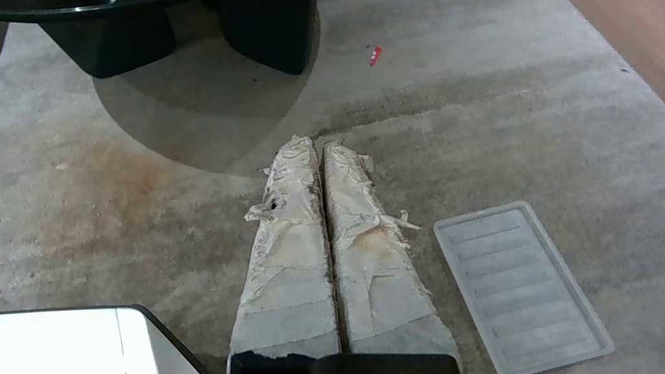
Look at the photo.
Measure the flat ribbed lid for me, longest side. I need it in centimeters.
Estimated 27.2 cm.
